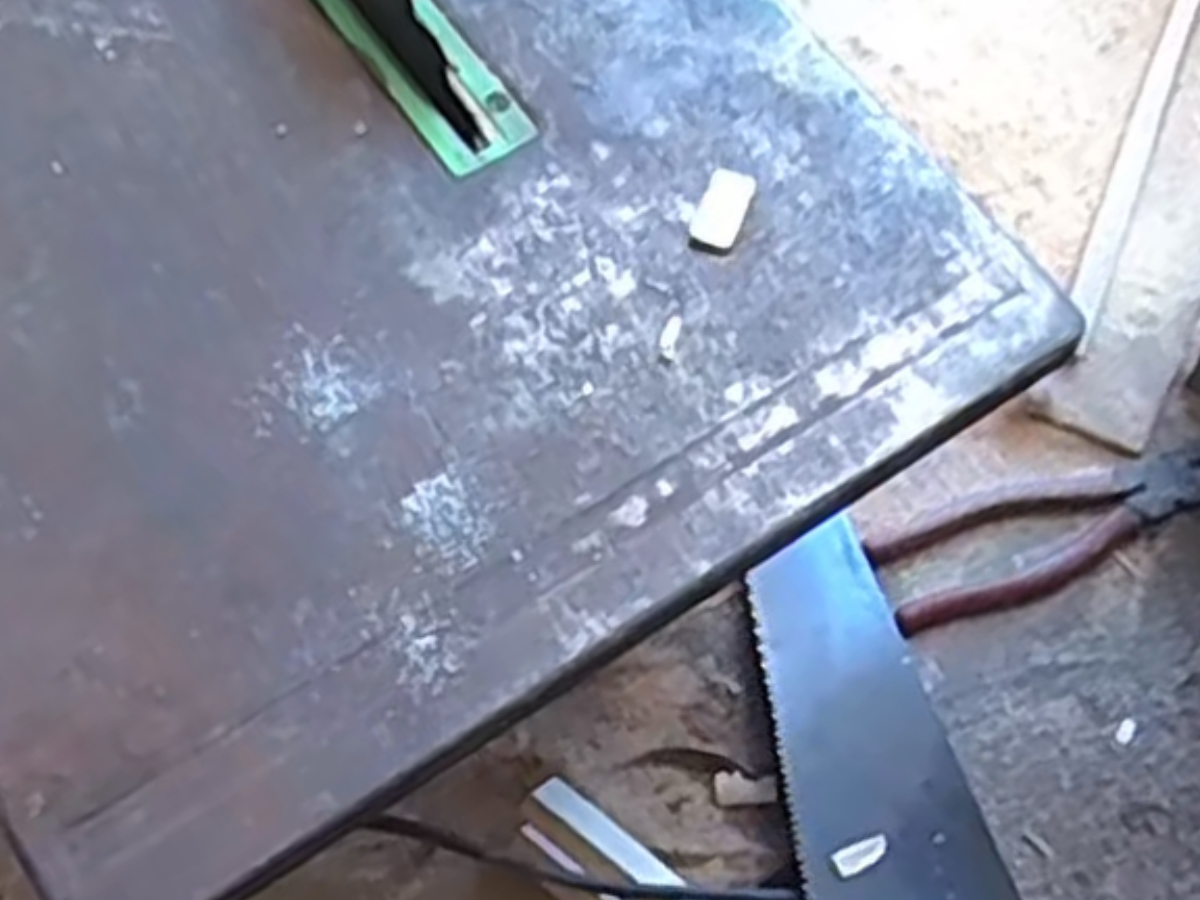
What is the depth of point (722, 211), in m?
0.44
